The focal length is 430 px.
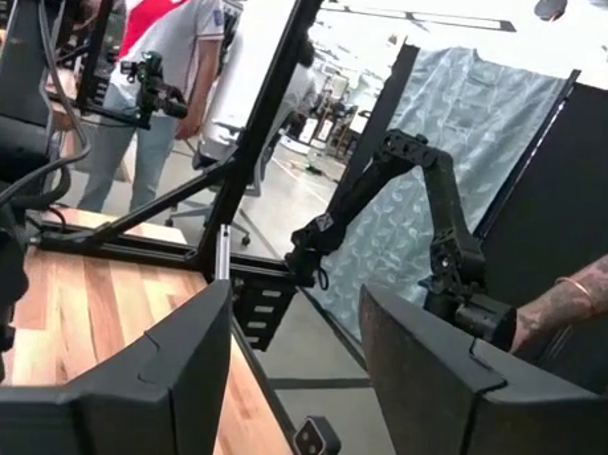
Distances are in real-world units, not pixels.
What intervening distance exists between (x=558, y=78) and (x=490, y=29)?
2231 millimetres

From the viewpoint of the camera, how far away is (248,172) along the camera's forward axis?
787 mm

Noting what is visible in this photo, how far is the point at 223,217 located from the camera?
2.661 ft

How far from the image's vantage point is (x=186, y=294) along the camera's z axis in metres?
0.755

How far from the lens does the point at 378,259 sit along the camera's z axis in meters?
2.549

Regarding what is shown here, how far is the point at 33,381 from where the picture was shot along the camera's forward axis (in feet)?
1.481

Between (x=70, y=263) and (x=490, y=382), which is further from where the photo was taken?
(x=70, y=263)

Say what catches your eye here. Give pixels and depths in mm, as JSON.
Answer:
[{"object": "wooden table", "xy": [90, 314], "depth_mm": 592}, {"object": "dark panel", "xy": [594, 185], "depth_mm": 1890}]

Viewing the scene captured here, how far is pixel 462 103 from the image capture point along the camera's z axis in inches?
90.63

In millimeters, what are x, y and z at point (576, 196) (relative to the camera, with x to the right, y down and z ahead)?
(1158, -132, 1931)

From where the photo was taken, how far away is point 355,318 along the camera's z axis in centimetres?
266.2

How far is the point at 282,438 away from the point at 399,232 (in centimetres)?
202.5

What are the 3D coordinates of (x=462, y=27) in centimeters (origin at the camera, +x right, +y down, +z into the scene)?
(144.5, -184.0, 406.3)

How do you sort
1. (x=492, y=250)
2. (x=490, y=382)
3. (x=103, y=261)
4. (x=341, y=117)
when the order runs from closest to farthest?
1. (x=490, y=382)
2. (x=103, y=261)
3. (x=492, y=250)
4. (x=341, y=117)

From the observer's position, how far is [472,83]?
2286mm

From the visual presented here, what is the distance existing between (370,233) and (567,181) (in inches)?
40.18

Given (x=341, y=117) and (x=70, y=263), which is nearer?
(x=70, y=263)

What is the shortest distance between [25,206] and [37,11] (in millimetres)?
191
